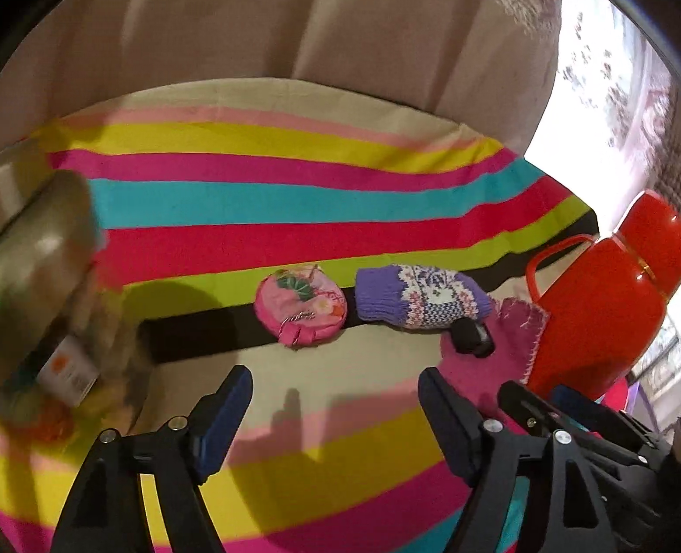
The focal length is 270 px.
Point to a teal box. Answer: This photo doesn't show any teal box.
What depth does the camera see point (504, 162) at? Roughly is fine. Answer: 45 centimetres.
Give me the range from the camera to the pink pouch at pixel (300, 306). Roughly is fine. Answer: 20 centimetres.
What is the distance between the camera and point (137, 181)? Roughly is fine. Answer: 24 centimetres.
